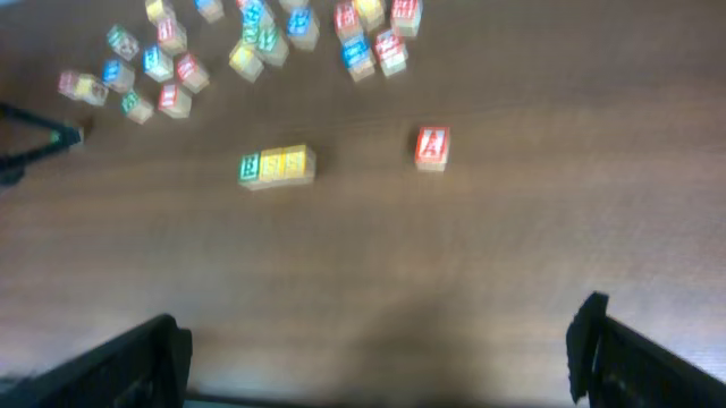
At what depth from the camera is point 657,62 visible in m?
0.391

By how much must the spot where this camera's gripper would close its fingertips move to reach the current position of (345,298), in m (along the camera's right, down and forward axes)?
(-0.016, 0.074, 0.322)

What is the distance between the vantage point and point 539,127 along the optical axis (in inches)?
16.03

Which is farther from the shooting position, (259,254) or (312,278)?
(259,254)

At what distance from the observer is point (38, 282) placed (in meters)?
0.555

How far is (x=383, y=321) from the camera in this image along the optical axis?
398 mm

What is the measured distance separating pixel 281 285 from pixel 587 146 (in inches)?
14.75

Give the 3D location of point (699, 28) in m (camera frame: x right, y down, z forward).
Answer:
(0.361, -0.185, 0.388)

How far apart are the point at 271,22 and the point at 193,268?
0.368 metres

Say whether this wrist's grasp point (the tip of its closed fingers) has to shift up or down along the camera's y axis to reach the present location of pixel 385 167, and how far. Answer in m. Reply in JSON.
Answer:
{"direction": "up", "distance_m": 0.078}

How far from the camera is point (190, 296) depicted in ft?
1.556

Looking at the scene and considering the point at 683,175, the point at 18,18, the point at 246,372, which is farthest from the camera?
the point at 18,18

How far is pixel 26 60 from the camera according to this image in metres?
0.720

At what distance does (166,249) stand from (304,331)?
0.772ft

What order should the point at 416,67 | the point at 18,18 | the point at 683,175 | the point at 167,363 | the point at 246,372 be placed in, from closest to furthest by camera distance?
the point at 167,363 < the point at 683,175 < the point at 246,372 < the point at 416,67 < the point at 18,18

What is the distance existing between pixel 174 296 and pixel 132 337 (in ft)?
1.517

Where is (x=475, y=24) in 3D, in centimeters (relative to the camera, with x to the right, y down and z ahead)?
(14.7, -22.6, 46.3)

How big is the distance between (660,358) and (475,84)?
42.0 cm

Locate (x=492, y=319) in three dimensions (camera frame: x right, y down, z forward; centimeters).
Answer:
(13.4, 11.7, 36.9)

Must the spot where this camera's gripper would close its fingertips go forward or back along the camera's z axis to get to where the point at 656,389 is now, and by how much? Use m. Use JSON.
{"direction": "back", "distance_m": 0.029}

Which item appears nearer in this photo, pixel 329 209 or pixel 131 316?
pixel 329 209

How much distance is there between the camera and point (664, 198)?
35.5 cm

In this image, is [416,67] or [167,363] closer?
[167,363]

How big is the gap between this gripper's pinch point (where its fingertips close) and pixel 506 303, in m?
0.320

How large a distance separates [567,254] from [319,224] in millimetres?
272

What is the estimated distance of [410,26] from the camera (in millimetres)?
466

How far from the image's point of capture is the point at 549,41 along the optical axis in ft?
1.411
